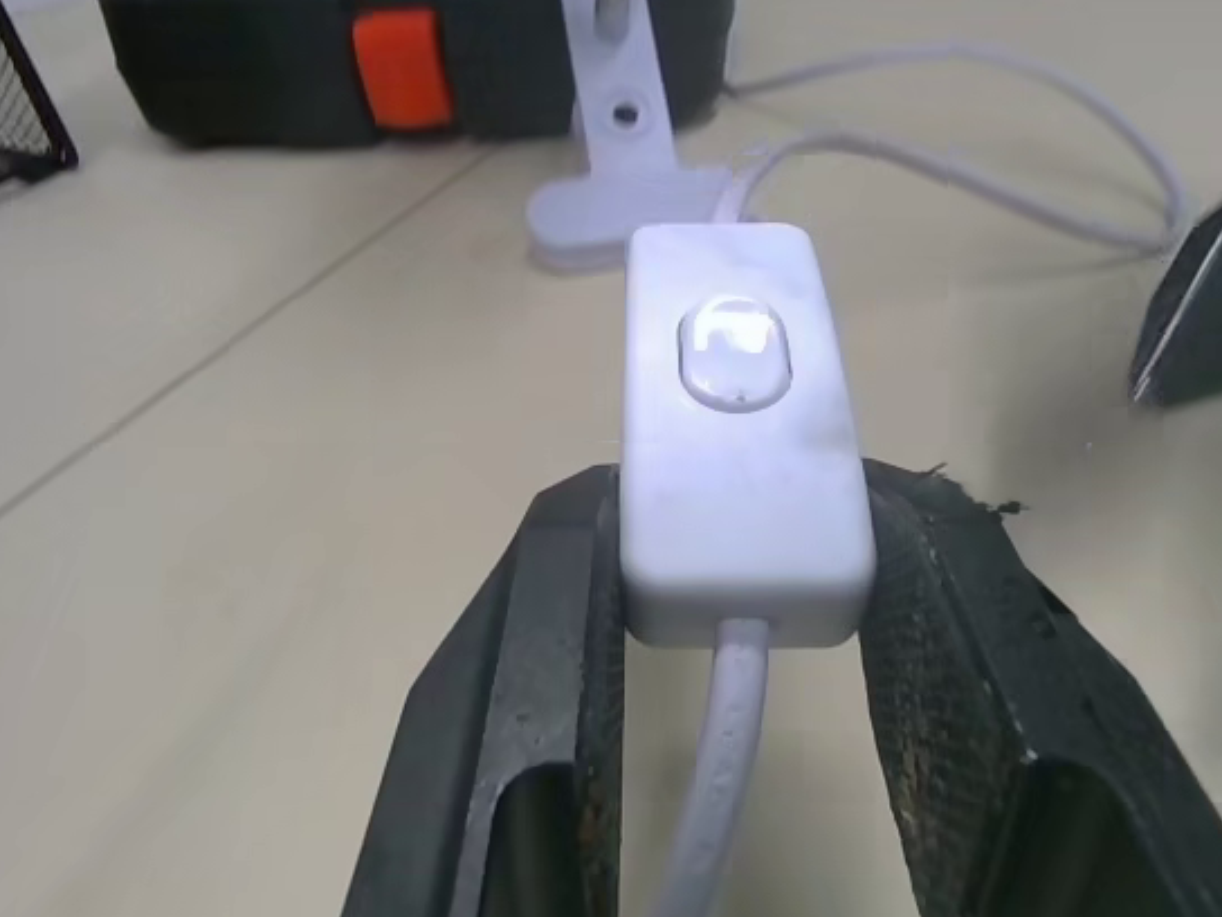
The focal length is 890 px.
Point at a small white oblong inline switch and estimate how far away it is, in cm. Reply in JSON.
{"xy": [733, 338], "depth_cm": 9.4}
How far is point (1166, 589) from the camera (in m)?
0.170
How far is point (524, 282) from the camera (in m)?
0.280
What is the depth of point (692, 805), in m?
0.079
